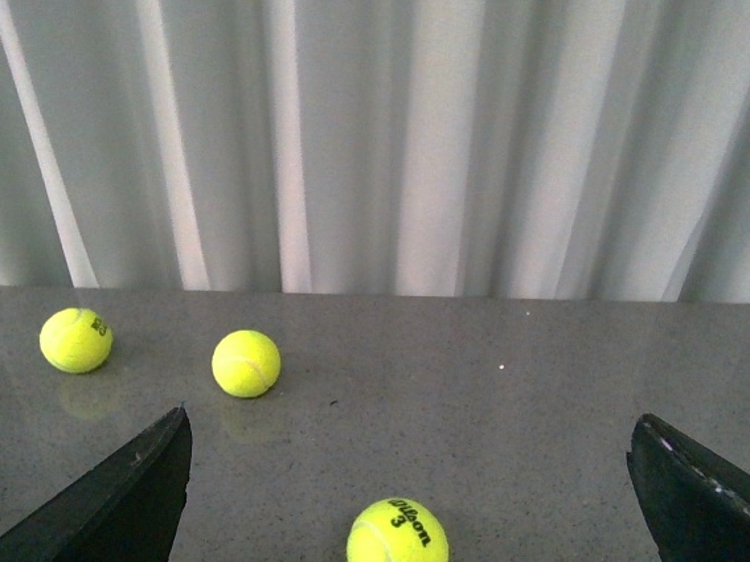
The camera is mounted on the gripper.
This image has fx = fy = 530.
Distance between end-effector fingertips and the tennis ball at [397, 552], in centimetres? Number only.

25.8

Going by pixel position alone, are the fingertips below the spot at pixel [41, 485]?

no

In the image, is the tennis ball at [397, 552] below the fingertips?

yes

